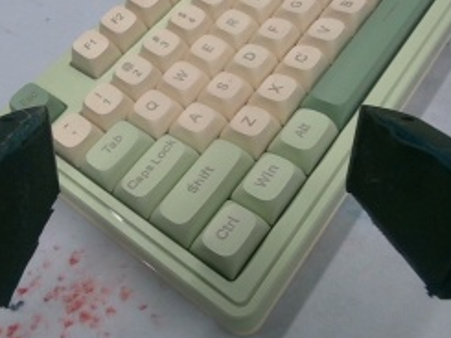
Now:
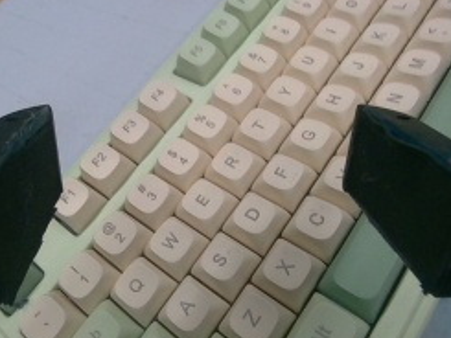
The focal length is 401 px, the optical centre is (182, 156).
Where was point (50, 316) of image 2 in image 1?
[78, 127]
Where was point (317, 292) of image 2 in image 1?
[299, 109]
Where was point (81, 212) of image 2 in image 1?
[102, 57]
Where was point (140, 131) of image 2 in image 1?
out of view
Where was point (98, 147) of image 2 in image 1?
[116, 9]
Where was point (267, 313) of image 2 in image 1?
[261, 117]
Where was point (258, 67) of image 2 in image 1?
out of view
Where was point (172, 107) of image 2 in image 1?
out of view
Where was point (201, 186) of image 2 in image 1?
[207, 38]
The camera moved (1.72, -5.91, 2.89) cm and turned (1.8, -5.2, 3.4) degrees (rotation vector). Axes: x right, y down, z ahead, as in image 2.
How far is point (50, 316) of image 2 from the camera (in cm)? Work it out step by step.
Match in image 1: (78, 127)
Lens distortion: small
Corrected for the turn = (78, 127) rotated by (-1.8, 5.2, -3.4) degrees = (115, 145)
Shift in y = 145 − 316 = -171 px
Pixels from centre = 145 − 156 = -11 px
Depth = (focal length × move down − pixels from centre × move ahead) ÷ shift = (401 × (-5.91) − (-11) × 2.89) ÷ (-171) = (-2369.91 − (-31.79)) ÷ (-171) = -2338.12 ÷ (-171) = 13.7 cm
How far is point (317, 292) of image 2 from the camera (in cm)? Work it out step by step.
Match in image 1: (299, 109)
Lens distortion: small
Corrected for the turn = (299, 109) rotated by (-1.8, 5.2, -3.4) degrees = (336, 112)
Shift in y = 112 − 292 = -180 px
Pixels from centre = 112 − 156 = -44 px
Depth = (focal length × move down − pixels from centre × move ahead) ÷ shift = (401 × (-5.91) − (-44) × 2.89) ÷ (-180) = (-2369.91 − (-127.16)) ÷ (-180) = -2242.75 ÷ (-180) = 12.5 cm
